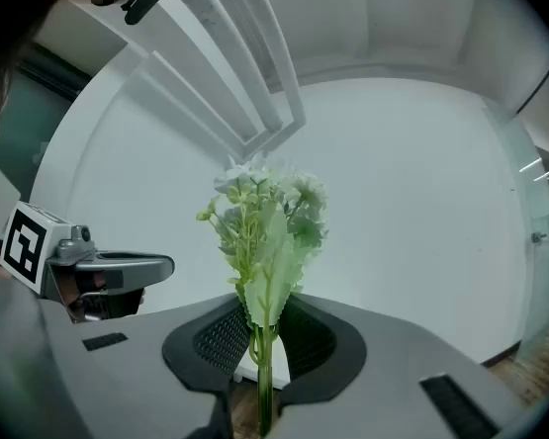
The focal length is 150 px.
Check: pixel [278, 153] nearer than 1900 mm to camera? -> Yes.
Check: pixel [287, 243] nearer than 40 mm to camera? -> No.
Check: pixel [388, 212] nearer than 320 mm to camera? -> No.
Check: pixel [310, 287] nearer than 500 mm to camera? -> No.
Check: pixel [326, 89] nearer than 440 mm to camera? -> No.
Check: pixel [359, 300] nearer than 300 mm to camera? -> No.
